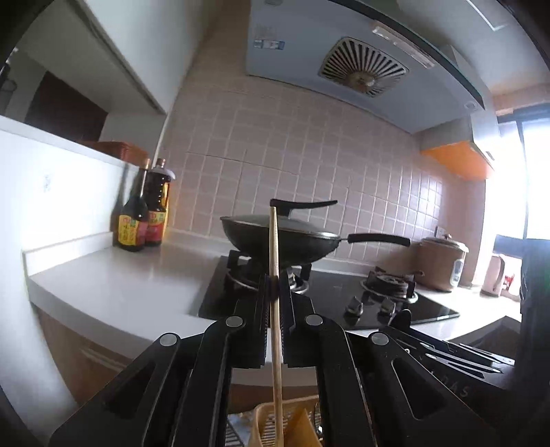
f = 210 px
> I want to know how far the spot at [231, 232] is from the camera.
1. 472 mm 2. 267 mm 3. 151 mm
1
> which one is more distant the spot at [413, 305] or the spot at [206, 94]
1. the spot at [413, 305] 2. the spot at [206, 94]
2
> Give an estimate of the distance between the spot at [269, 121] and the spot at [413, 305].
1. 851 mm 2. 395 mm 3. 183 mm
1
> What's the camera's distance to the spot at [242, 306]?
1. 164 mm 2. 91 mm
2
